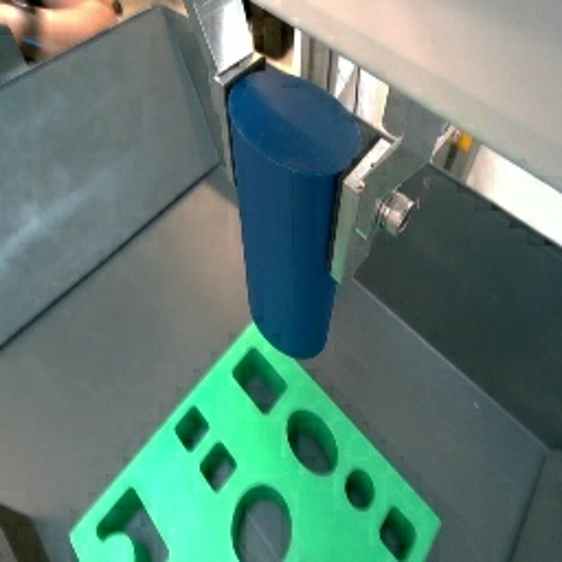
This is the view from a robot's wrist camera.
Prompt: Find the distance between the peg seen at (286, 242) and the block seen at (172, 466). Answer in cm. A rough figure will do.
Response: ~25cm.

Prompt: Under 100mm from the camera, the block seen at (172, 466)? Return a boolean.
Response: False

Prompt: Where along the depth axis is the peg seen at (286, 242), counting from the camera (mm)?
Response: ~131mm.

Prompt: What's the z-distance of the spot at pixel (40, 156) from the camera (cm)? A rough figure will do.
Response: ~46cm.

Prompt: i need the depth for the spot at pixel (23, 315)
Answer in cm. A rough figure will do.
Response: ~45cm.

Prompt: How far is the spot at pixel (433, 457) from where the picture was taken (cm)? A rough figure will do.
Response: ~37cm.

